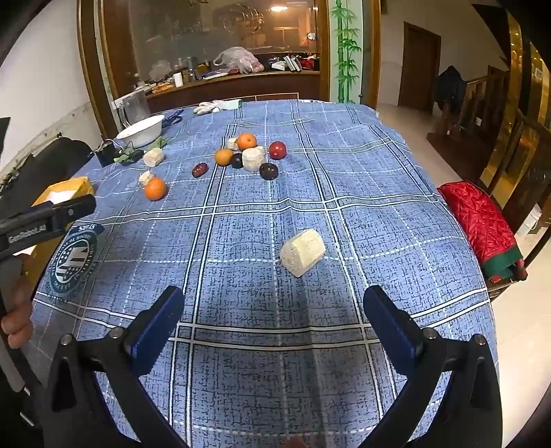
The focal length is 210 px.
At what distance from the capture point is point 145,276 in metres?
0.20

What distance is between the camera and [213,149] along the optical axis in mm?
392

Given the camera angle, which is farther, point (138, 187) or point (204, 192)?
point (138, 187)

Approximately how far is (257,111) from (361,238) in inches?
19.33

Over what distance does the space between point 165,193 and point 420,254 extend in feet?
1.16

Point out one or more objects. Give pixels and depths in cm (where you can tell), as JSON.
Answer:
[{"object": "red padded chair", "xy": [482, 224]}, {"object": "pale chunk", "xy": [303, 252], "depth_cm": 17.7}]

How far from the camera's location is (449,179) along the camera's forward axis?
5.150ft

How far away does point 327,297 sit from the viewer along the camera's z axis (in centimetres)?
17.2

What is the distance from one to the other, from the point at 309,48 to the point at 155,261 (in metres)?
1.16

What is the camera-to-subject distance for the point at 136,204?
0.948 ft

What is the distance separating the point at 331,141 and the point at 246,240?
0.29 metres

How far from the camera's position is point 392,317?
71mm

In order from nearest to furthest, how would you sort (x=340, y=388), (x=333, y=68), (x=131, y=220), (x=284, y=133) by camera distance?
(x=340, y=388)
(x=131, y=220)
(x=284, y=133)
(x=333, y=68)

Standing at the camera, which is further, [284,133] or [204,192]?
[284,133]

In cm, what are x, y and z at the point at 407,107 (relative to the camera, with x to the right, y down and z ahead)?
(278.3, -249.0, 320.1)

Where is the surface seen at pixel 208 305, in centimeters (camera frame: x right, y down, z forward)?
(-5.7, 6.9, 17.3)

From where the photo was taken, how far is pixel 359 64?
806 millimetres

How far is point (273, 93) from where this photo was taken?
859mm
